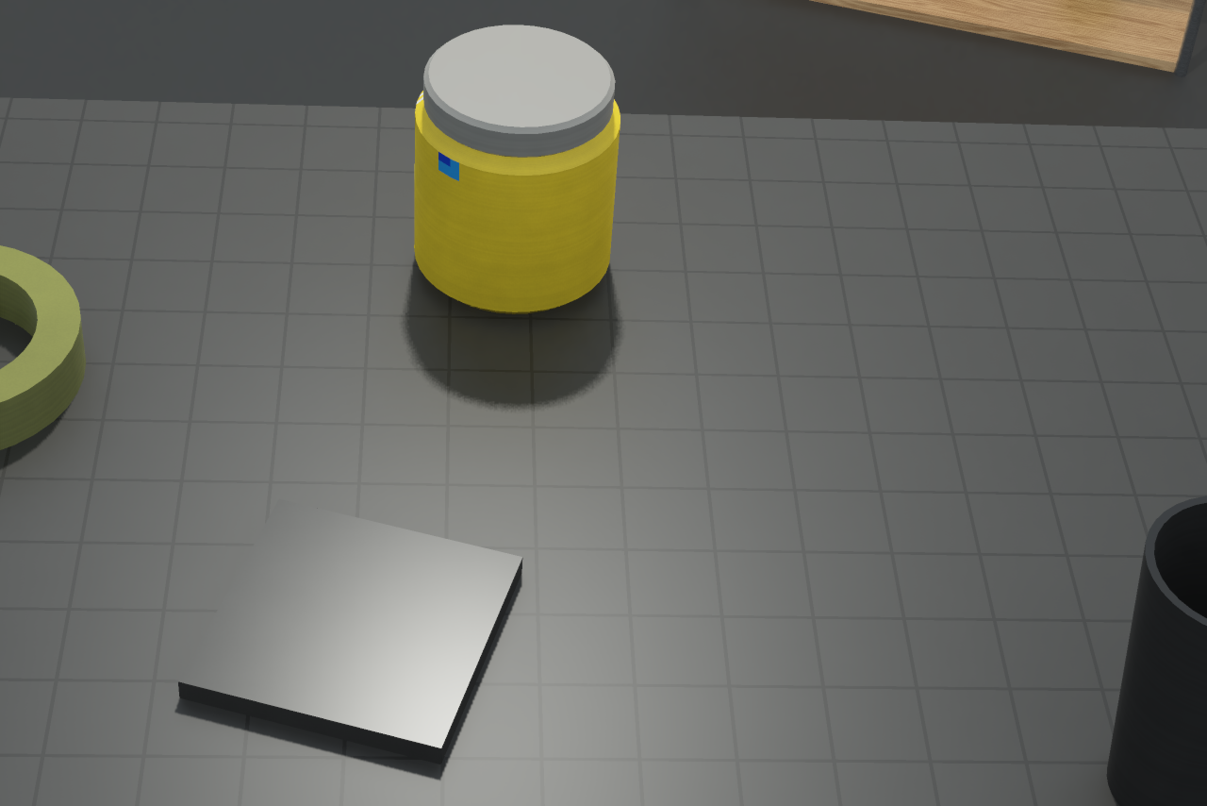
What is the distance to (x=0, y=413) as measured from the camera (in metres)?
0.910

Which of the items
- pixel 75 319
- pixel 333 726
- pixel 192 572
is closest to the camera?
pixel 333 726

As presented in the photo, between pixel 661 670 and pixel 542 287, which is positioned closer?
pixel 661 670

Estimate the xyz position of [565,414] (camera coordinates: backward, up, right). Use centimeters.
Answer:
(-95.6, -0.5, -1.6)

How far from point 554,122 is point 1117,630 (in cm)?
29.9

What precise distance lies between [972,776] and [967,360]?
9.03 inches

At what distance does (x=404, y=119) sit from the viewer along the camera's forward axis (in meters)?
1.105

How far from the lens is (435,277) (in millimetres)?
1000

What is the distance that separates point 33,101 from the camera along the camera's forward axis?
1.099 meters

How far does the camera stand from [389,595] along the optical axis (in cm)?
86.3

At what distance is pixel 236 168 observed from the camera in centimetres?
106.9

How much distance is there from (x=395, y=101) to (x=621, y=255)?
1.561 meters

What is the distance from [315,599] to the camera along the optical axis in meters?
0.859

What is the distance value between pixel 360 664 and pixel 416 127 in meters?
0.249

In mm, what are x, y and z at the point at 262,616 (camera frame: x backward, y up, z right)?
(-851, -78, -124)

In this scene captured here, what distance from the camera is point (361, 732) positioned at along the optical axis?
816 mm

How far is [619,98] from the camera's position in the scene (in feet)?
8.487

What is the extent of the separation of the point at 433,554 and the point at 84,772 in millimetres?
154

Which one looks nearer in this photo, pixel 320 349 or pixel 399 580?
pixel 399 580

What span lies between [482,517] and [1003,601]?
0.668 ft

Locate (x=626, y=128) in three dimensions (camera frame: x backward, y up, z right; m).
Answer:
(-1.110, 0.131, 0.011)

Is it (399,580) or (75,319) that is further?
(75,319)

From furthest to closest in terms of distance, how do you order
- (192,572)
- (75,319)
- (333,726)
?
1. (75,319)
2. (192,572)
3. (333,726)
